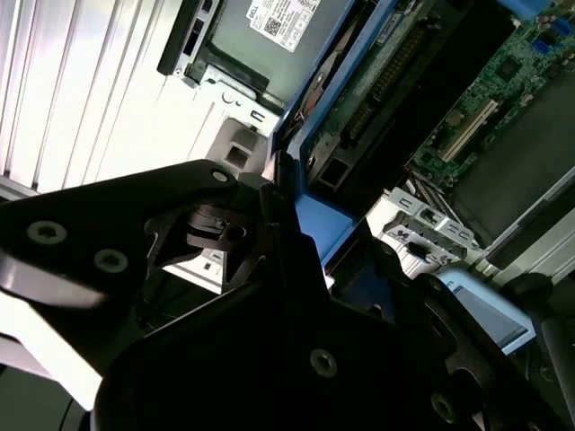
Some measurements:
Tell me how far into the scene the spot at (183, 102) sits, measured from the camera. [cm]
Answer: 45.1 cm
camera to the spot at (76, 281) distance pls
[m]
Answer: 0.062 m
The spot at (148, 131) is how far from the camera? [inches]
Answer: 18.6 in
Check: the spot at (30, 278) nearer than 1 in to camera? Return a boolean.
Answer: False
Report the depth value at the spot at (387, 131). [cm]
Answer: 12.2 cm
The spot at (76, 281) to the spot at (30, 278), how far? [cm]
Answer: 0.8 cm
